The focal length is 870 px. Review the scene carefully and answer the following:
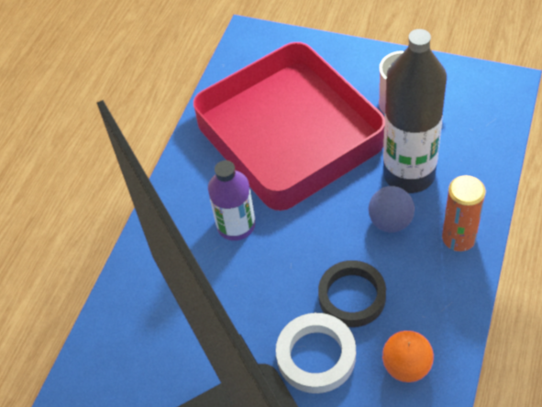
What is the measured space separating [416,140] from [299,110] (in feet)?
0.97

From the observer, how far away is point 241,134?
1.51 m

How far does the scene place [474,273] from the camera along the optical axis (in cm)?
132.1

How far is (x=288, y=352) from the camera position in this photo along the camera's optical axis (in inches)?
49.04

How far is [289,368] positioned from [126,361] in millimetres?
244

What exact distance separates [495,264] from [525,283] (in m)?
0.83

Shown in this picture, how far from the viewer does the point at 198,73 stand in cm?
259.4

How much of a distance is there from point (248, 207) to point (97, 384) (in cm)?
34.2

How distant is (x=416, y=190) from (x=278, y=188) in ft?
0.75

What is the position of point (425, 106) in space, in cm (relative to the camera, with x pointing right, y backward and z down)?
(22.2, -124.2, -14.0)

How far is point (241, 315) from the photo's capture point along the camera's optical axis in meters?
1.31

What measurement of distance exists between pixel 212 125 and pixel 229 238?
244 millimetres

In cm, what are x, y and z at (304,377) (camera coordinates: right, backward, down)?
(4.6, -122.2, 24.3)

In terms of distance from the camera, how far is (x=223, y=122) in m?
1.53

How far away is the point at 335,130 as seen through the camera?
1.50 meters

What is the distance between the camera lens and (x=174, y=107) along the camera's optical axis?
2.52 m

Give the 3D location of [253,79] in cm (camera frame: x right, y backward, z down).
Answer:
(-3.2, -156.5, -22.5)

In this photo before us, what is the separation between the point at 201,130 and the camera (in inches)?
60.02
